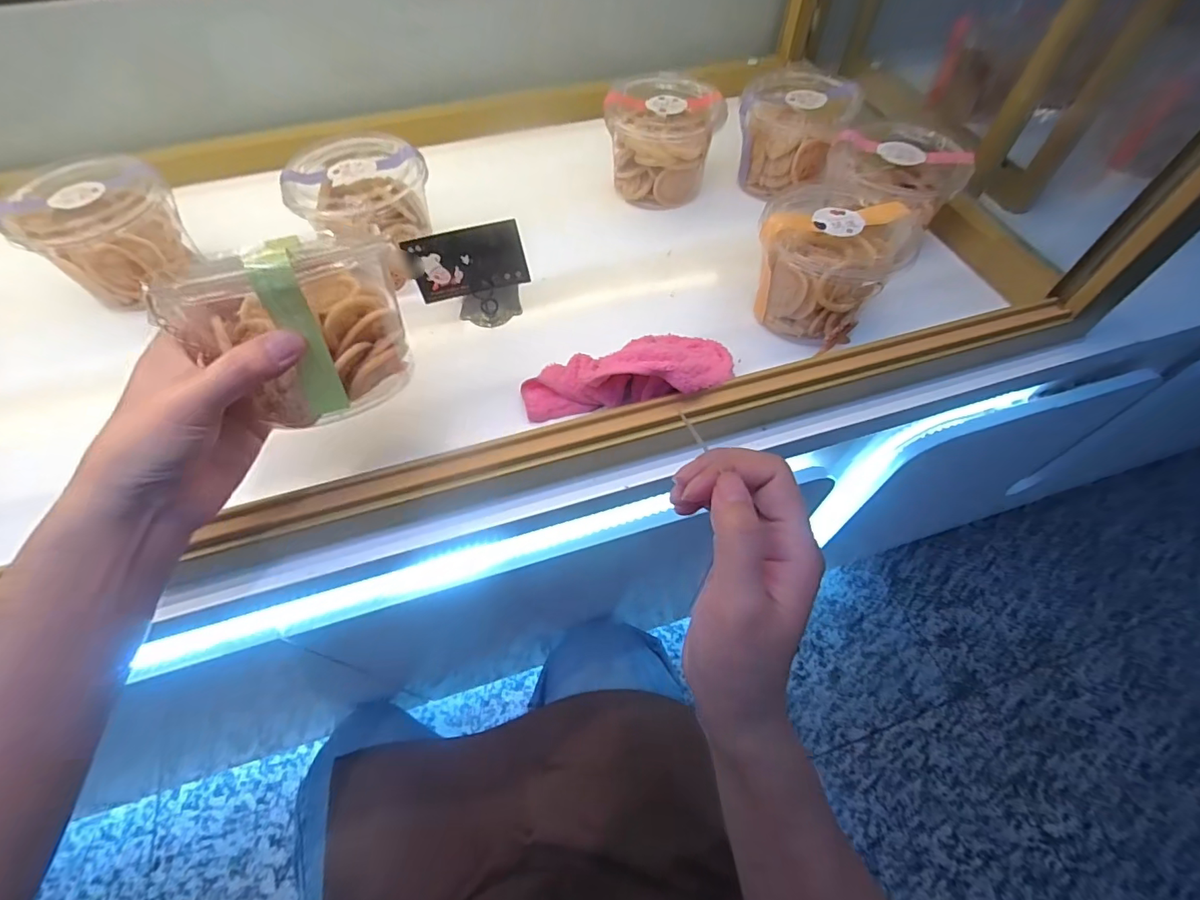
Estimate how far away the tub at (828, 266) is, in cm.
41.7
